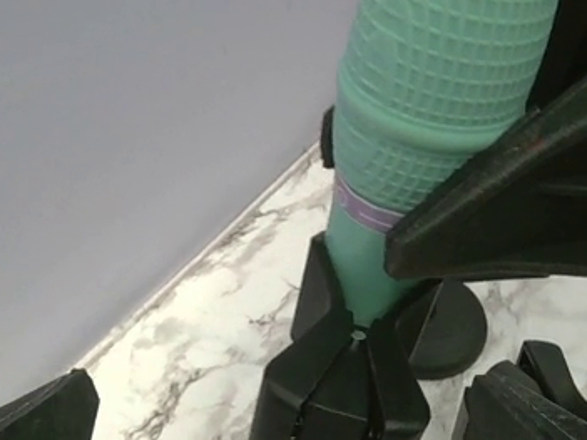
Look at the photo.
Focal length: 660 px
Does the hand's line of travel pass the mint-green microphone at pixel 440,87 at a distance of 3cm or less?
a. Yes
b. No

b. No

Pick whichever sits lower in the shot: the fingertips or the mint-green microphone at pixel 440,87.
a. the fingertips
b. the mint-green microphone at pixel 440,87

a. the fingertips

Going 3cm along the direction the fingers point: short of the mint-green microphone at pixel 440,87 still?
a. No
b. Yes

b. Yes

